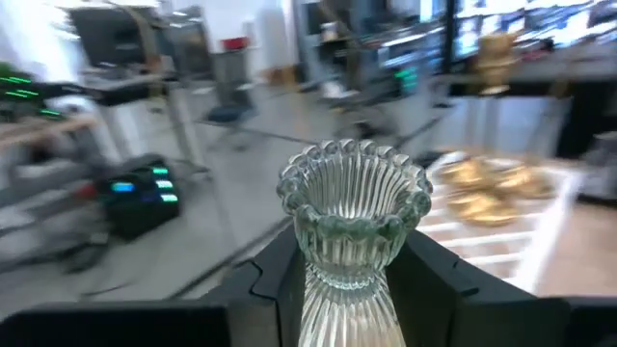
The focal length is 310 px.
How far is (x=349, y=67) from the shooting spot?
14.837 ft

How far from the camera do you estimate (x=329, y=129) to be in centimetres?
372.8

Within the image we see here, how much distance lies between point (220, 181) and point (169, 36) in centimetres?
123.2

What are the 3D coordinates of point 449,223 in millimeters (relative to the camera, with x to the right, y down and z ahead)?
(130, 43, 291)

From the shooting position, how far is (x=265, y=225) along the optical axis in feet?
6.87

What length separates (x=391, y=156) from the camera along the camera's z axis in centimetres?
9.2

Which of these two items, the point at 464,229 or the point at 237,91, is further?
the point at 237,91

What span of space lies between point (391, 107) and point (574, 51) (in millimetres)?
3296

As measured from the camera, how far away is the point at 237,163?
316.1 centimetres

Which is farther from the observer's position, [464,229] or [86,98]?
[86,98]

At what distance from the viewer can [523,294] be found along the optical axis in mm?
58

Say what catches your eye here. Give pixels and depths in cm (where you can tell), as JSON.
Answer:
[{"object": "greenish ribbed glass holder", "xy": [352, 217]}, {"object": "cup", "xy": [339, 295], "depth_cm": 9.1}]

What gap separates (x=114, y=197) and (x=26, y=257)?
2.367ft

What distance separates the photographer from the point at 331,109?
4.54 meters

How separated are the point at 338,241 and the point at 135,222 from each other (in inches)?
94.04

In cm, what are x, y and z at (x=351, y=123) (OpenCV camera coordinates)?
(33.5, -43.9, 260.0)

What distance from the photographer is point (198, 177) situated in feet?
9.68

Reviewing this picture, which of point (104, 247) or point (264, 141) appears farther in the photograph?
point (264, 141)
